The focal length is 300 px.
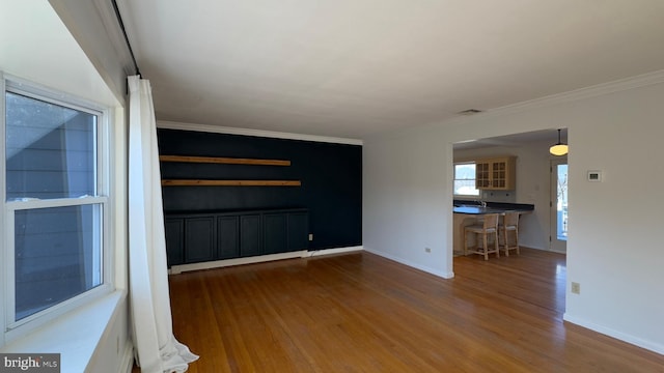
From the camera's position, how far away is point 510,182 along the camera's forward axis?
7027 mm

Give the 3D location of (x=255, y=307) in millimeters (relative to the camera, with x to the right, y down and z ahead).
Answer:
(-892, 1414, 3547)

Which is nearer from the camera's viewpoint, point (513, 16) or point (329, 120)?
point (513, 16)

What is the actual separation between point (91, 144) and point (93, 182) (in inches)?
10.7

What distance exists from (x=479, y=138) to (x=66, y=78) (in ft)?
14.1

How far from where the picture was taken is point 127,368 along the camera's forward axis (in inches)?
87.6

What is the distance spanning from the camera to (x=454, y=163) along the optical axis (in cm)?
846

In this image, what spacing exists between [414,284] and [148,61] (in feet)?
13.4

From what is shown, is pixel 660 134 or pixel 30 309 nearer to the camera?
pixel 30 309

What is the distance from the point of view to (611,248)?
293cm

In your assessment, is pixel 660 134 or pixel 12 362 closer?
pixel 12 362

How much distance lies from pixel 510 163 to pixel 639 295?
473 cm

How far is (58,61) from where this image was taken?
1.43 meters

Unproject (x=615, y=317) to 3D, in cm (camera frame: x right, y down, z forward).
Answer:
(271, 125, 289)

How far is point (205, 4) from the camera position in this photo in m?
1.60

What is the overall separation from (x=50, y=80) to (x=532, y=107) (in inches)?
168

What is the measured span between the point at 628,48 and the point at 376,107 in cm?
224

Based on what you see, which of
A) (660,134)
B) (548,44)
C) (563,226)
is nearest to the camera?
(548,44)

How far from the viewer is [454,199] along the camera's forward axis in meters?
8.57

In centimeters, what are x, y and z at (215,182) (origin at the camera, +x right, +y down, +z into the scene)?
(-195, -6, 507)

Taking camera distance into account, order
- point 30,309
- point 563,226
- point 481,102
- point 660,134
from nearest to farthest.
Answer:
point 30,309, point 660,134, point 481,102, point 563,226

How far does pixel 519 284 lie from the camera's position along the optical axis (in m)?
4.33

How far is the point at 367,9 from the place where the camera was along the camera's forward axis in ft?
5.42
